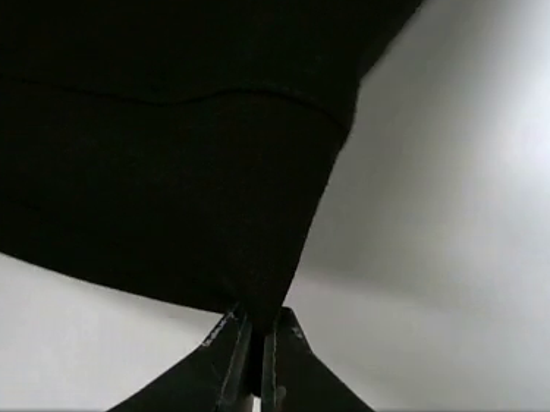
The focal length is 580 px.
Q: From where the camera sits, does point (484, 301) lie nearer than point (34, 332)? Reply YES or NO.
A: YES.
Q: Looking at this photo, what's the depth of point (442, 318)? Answer in m. A rough figure will do.
A: Approximately 0.28 metres.
Q: How far is point (484, 301) away from point (426, 79)? Answer in m. A rough figure will do.
A: Approximately 0.11 metres.
Q: Nearer to camera: point (426, 79), or point (38, 355)?
A: Point (426, 79).
Q: what is distance of point (452, 326) to the camera
Answer in m. A rough figure will do.
A: Approximately 0.28 metres.
Q: Point (442, 318) is how far from point (34, 332)? Answer in m. A rough figure will do.
A: Approximately 0.27 metres.
Q: Range to point (543, 3)? Answer in m. A rough figure will do.
A: Approximately 0.27 metres.
Q: dist point (452, 326) to point (38, 355)? Answer in m. A rough figure will do.
A: Approximately 0.27 metres.
